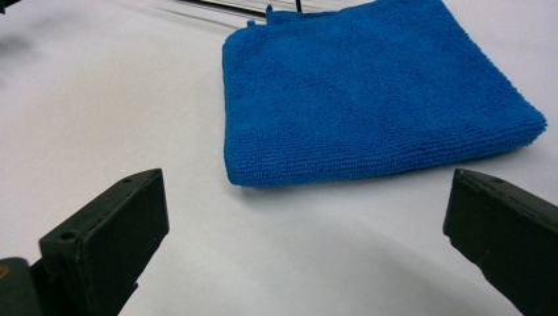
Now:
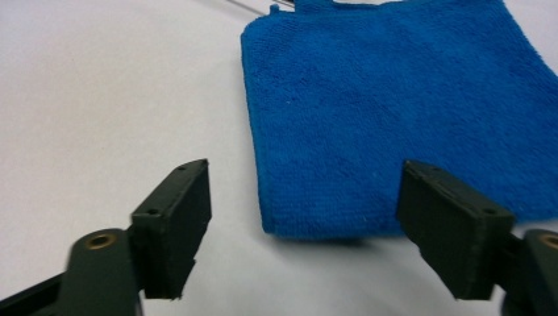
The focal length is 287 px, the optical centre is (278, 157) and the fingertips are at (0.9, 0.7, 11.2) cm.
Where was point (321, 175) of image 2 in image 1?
[273, 135]
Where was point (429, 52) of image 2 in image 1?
[375, 41]
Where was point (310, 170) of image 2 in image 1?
[264, 133]
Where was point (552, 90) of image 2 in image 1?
[472, 58]
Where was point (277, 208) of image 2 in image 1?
[236, 161]
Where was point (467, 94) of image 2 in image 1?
[404, 69]
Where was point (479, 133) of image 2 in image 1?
[410, 97]
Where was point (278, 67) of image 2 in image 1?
[251, 66]
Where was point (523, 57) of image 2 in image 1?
[452, 36]
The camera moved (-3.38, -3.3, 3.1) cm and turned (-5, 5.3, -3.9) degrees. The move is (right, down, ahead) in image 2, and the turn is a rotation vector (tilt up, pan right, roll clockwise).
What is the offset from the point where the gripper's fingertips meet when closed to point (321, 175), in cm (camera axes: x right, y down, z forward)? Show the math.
In image 1: (273, 135)
Lens distortion: small
Corrected for the turn = (273, 135) rotated by (5, -5.3, 3.9) degrees = (249, 108)
Parallax in x = 249 − 321 = -72 px
Pixels from centre = 249 − 278 = -29 px
Depth = (focal length × move right − pixels from centre × move ahead) ÷ parallax = (287 × (-3.38) − (-29) × 3.1) ÷ (-72) = (-970.06 − (-89.9)) ÷ (-72) = -880.16 ÷ (-72) = 12.2 cm
Right of the camera = (x − centre x) × depth ÷ focal length = (321 − 278) × 12.2 ÷ 287 = 1.8 cm
Down from the camera = (y − centre y) × depth ÷ focal length = (175 − 157) × 12.2 ÷ 287 = 0.8 cm
Offset = (right, down, depth) − fingertips = (1.8, 0.8, 12.2) − (0.9, 0.7, 11.2) = (0.9, 0.1, 1.0) cm
Would the fingertips close on that exact spot? maybe
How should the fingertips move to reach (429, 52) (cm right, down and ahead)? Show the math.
In image 1: (375, 41)
Lens distortion: small
Corrected for the turn = (375, 41) rotated by (5, -5.3, 3.9) degrees = (358, 21)
Parallax in x = 358 − 429 = -71 px
Pixels from centre = 358 − 278 = 80 px
Depth = (focal length × move right − pixels from centre × move ahead) ÷ parallax = (287 × (-3.38) − 80 × 3.1) ÷ (-71) = (-970.06 − 248) ÷ (-71) = -1218.06 ÷ (-71) = 17.2 cm
Right of the camera ≈ 9.2 cm
Down from the camera ≈ -6.4 cm
Offset = (right, down, depth) − fingertips = (9.2, -6.4, 17.2) − (0.9, 0.7, 11.2) = (8.3, -7.1, 6.0) cm
Would the fingertips close on that exact spot? no
